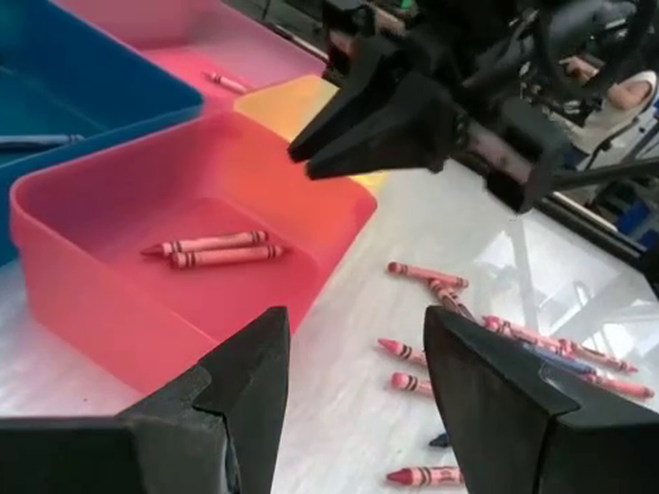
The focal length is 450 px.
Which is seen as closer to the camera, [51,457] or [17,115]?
[51,457]

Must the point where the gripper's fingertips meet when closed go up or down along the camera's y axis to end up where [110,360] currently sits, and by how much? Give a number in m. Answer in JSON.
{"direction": "down", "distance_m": 0.034}

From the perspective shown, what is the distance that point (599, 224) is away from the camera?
0.770 m

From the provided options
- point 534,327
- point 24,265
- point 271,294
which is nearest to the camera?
point 24,265

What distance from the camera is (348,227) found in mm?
320

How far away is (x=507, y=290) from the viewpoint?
0.458 metres

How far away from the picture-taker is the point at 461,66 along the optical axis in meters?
0.242

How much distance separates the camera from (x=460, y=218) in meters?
0.554

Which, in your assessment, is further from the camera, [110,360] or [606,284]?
[606,284]

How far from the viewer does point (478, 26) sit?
24.3cm

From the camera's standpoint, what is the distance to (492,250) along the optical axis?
0.524 meters

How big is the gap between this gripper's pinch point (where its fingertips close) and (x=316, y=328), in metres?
0.186

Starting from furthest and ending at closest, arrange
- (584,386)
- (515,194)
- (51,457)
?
(515,194)
(584,386)
(51,457)

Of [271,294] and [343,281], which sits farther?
[343,281]

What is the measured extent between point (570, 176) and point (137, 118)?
0.641 meters

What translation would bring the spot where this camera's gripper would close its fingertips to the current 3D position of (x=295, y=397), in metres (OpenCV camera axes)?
(-0.025, 0.062, 0.133)

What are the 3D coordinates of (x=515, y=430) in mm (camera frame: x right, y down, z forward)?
(28, 28, 67)

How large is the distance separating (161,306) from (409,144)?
15.5 centimetres

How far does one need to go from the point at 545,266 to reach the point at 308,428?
1.426ft

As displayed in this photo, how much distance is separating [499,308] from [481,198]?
10.88 inches

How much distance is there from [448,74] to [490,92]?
0.97 inches

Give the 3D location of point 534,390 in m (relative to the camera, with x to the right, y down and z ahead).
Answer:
(0.030, 0.021, 0.065)

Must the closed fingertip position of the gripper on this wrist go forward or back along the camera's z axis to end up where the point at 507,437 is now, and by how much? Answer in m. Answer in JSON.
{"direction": "back", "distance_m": 0.040}

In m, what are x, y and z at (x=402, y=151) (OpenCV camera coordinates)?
(0.040, -0.053, 0.247)

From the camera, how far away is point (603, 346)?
1.483 ft

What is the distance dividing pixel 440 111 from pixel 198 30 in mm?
425

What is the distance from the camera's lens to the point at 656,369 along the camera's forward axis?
0.467 m
